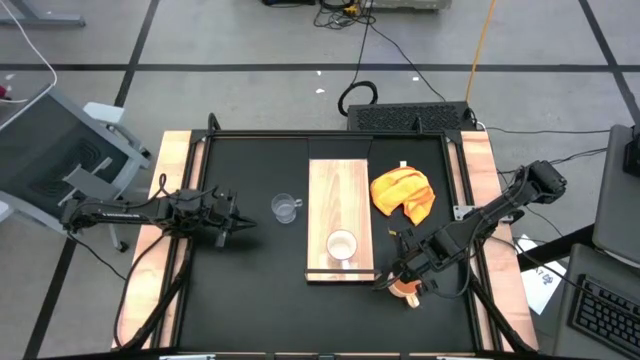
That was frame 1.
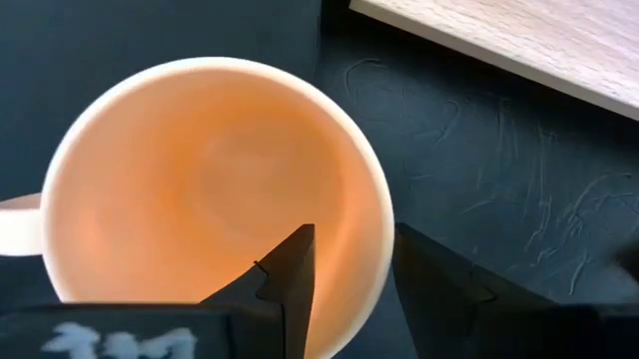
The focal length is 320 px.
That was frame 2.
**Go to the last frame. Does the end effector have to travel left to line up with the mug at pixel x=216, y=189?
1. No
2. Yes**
2

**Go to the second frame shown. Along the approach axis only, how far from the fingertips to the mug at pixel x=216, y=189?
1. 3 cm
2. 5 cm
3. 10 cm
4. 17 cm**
1

